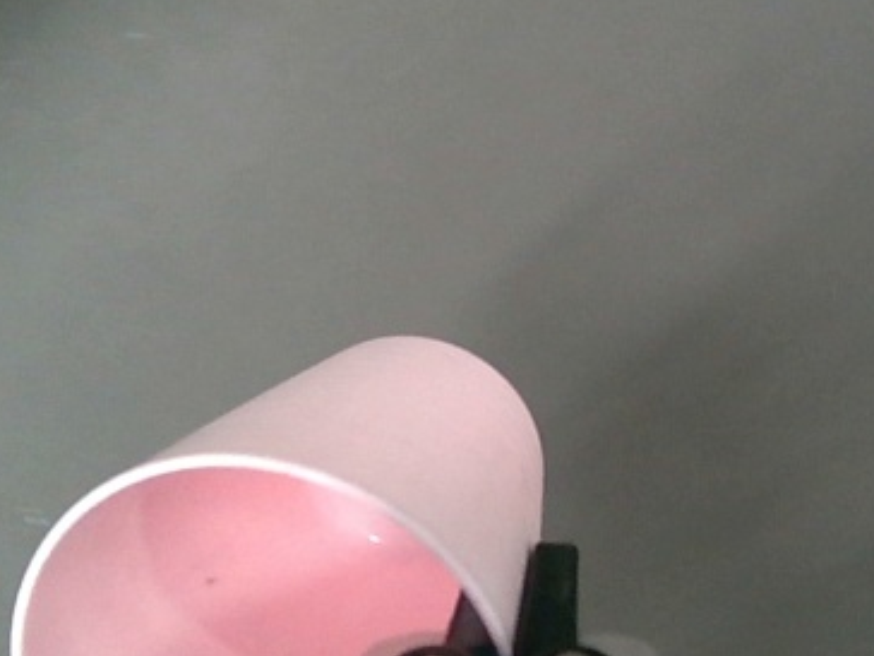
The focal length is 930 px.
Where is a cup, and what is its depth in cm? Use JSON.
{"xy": [310, 534], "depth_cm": 19.3}
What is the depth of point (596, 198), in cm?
59.2
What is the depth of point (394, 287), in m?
0.619
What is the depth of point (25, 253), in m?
0.623
